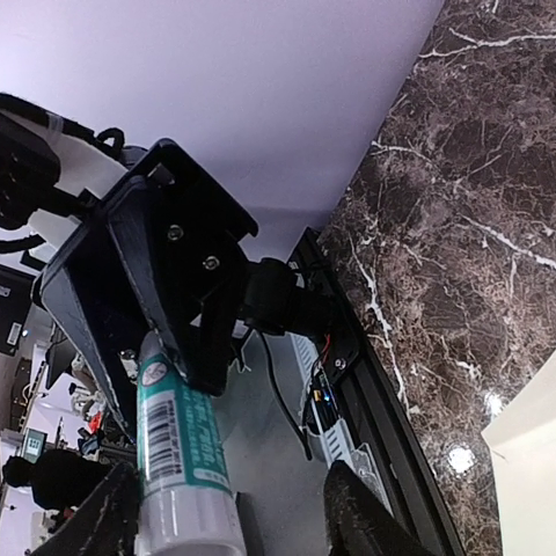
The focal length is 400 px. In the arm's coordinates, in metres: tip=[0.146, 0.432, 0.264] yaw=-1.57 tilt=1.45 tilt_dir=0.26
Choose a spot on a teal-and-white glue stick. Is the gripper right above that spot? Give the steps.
Teal-and-white glue stick: pixel (189, 510)
Spot straight below the gripper: (230, 480)
Gap right in the image: about 0.010 m, after correcting for the viewing angle (in raw pixels, the point is left of the landing spot)
Gap up in the image: about -0.013 m
Image right, in the arm's axes = (cos(yaw), sin(yaw)) = (cos(-1.57), sin(-1.57)) = (0.001, -1.000)
Image up, in the arm's axes = (-sin(yaw), cos(yaw)) = (1.000, 0.001)
Move = gap right * image right + gap up * image up = 0.010 * (0.001, -1.000) + (-0.013) * (1.000, 0.001) = (-0.013, -0.010) m
Goal = tip + move = (0.146, 0.432) + (-0.013, -0.010) = (0.133, 0.422) m
Length of the move = sqrt((-0.013)^2 + (-0.010)^2) = 0.016 m
Lined up (within 0.02 m)? 0.016 < 0.02, so yes
